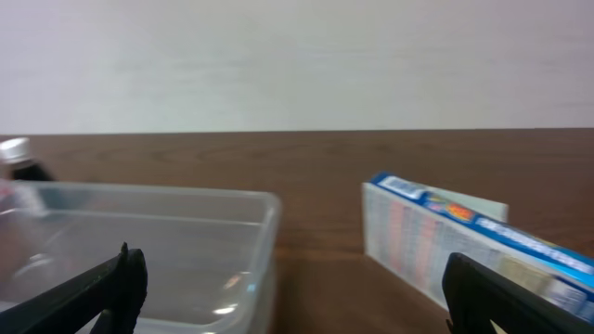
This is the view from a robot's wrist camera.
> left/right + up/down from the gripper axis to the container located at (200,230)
left 9.2 centimetres / down 10.8 centimetres
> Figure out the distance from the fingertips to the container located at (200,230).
roughly 22.0 centimetres
